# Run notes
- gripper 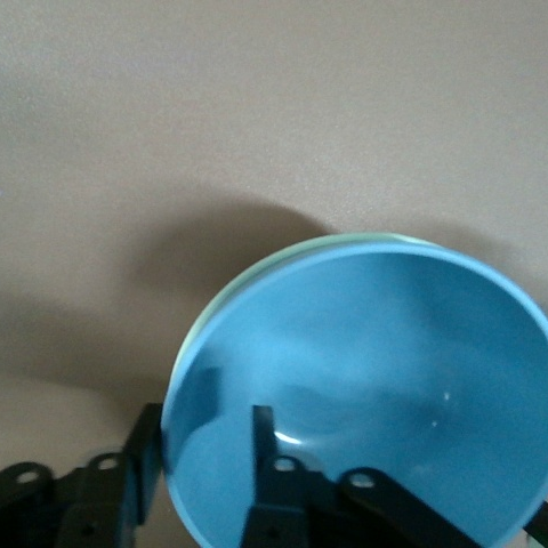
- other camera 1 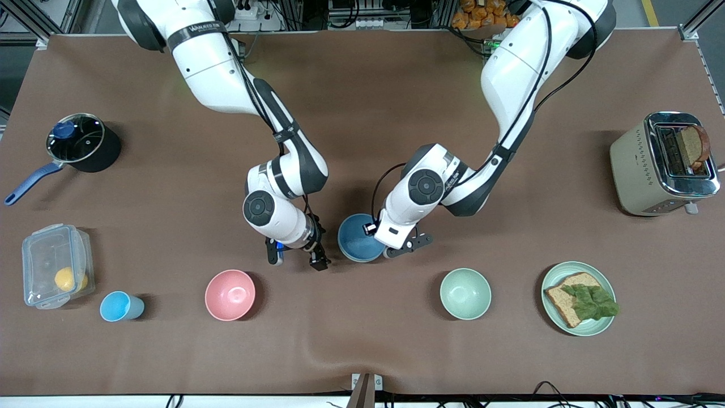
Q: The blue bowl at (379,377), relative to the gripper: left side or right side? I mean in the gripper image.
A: right
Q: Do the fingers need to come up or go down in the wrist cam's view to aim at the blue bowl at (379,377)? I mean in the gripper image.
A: up
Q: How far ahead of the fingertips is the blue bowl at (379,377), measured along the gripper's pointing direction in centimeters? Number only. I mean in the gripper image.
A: 3.7
